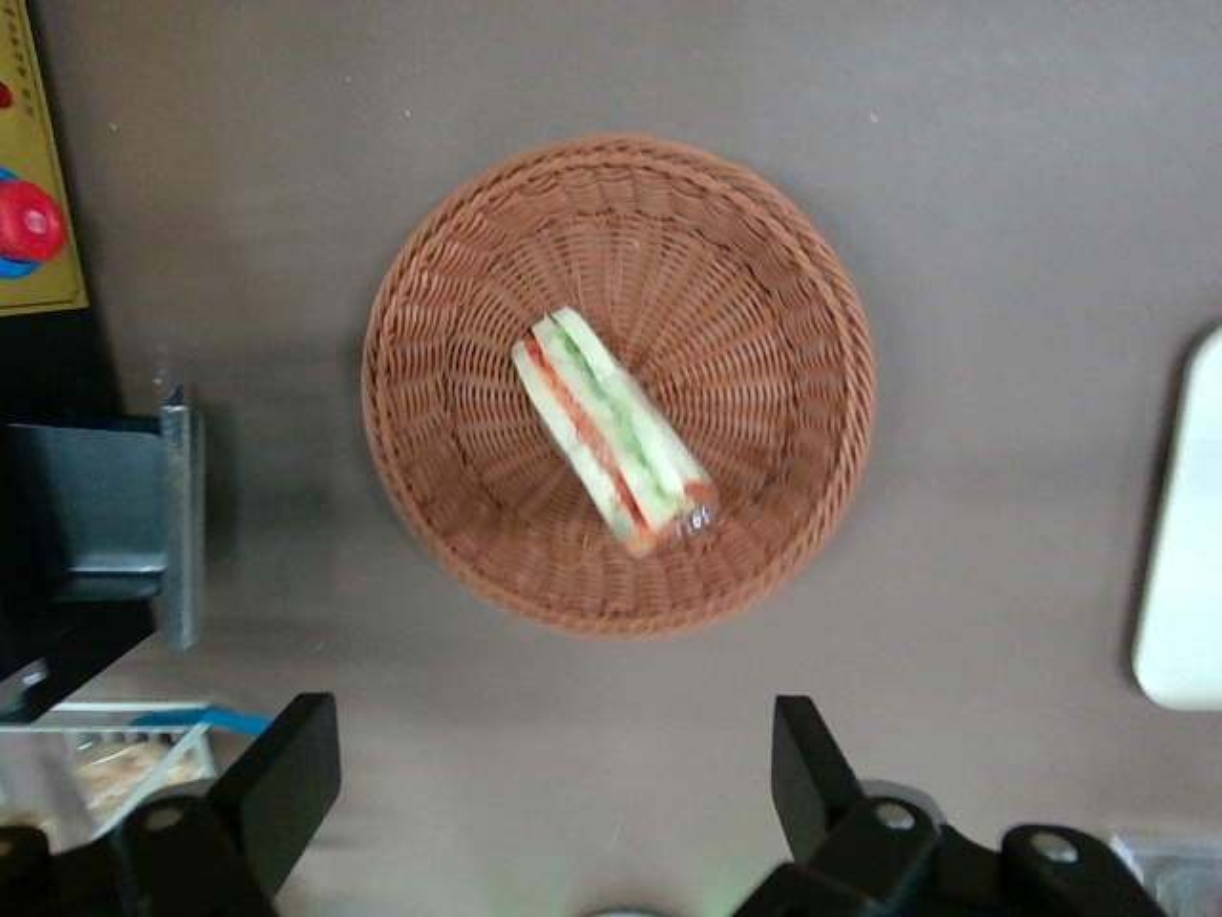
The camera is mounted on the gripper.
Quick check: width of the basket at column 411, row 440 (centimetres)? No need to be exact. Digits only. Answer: 29
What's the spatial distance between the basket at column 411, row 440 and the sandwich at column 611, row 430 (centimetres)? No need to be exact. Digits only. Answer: 14
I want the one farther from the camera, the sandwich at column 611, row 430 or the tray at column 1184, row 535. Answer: tray
